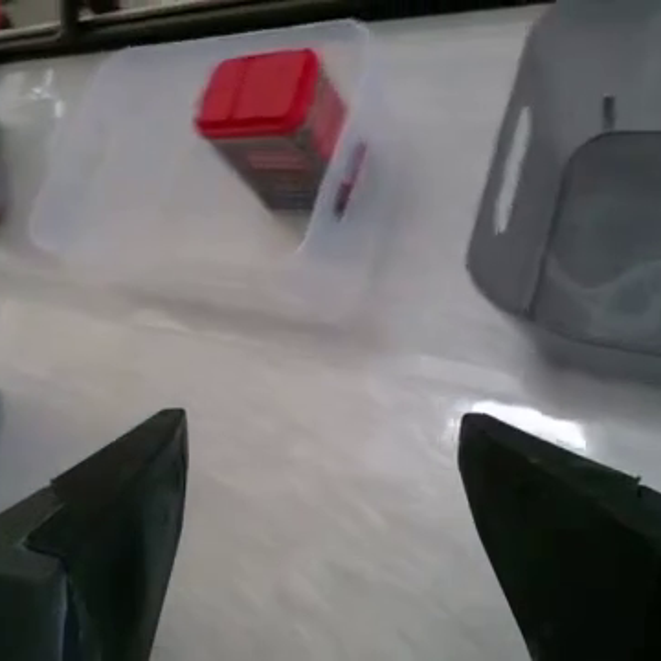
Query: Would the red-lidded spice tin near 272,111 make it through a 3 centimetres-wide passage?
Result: no
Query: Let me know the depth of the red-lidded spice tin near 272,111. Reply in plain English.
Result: I'd say 28.0 centimetres.
